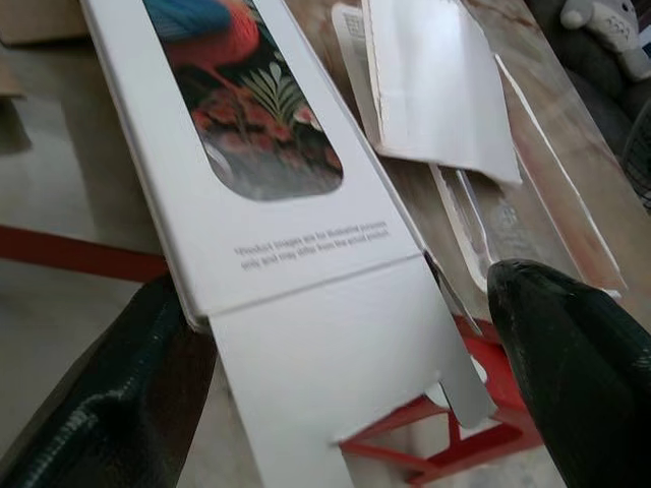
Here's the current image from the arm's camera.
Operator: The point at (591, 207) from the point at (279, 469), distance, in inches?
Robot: The point at (279, 469) lies at a distance from the point at (591, 207) of about 10.4 in.
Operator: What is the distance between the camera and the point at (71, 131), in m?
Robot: From the viewpoint of this photo, the point at (71, 131) is 0.115 m away.
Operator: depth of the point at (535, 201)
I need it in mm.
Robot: The estimated depth of the point at (535, 201) from the camera is 224 mm.
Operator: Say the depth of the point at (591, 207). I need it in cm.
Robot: The point at (591, 207) lies at roughly 25.7 cm from the camera.
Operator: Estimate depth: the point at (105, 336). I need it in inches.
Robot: The point at (105, 336) appears at a camera distance of 2.6 in.
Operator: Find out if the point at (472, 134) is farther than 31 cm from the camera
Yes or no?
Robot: no
